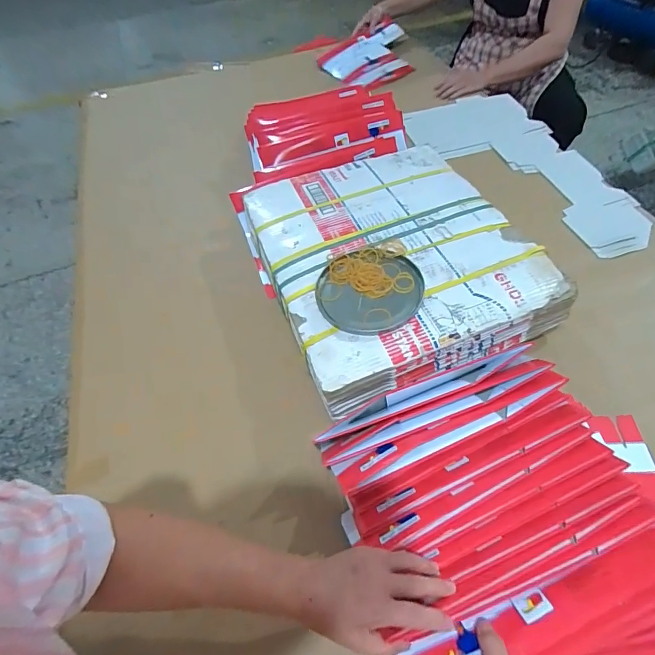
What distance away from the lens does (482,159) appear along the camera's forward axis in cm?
105.1

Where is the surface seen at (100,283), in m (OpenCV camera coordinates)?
(-0.600, -0.120, 1.157)

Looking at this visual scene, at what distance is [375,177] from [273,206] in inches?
8.71

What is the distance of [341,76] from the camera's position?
4.676 feet

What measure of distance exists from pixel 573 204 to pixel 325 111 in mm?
619

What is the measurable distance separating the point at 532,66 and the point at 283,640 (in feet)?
5.075

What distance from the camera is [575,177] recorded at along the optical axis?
3.083 ft

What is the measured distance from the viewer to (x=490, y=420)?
1.772 feet

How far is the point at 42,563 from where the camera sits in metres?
0.301

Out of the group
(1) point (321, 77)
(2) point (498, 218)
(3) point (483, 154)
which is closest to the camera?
(2) point (498, 218)

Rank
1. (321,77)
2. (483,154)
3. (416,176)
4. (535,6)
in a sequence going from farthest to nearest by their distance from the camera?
(321,77), (535,6), (483,154), (416,176)

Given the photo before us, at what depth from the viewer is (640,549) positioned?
0.430 metres

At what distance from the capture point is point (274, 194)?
2.790ft

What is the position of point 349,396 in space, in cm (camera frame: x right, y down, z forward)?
(3.4, 9.8, 58.7)

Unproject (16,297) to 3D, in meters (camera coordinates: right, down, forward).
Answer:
(-1.255, -0.128, 1.801)

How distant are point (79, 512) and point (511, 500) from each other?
450 millimetres

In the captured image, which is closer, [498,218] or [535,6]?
[498,218]

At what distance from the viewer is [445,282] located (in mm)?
647

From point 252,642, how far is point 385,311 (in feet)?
1.483

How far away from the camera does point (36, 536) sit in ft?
1.039

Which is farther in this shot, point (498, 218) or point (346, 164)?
point (346, 164)

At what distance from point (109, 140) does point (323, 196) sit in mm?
882

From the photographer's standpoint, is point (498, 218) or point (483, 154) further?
point (483, 154)
